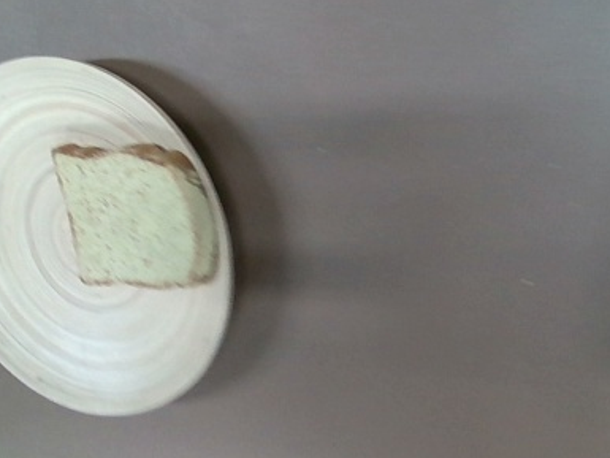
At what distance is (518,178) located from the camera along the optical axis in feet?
1.325

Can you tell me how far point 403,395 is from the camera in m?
0.471

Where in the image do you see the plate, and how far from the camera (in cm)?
(21, 317), 55.4 cm

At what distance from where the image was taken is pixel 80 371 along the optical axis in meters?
0.543

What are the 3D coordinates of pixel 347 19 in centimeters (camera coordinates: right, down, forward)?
(2.8, -13.8, 41.7)

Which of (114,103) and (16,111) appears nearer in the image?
(114,103)

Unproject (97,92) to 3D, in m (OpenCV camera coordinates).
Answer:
(-0.152, -0.099, 0.453)

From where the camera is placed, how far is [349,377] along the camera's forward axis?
483 mm

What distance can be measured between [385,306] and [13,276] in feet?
1.105

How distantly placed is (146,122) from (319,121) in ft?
0.408

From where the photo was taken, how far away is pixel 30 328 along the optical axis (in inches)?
21.79

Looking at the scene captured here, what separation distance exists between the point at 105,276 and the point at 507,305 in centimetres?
31.5

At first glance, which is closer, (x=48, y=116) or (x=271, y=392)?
(x=48, y=116)

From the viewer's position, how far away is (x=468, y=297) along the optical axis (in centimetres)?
43.5

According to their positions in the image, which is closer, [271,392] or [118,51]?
[118,51]

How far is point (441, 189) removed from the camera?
0.423 metres

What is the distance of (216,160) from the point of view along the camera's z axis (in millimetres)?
477

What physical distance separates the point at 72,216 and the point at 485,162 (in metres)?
0.323
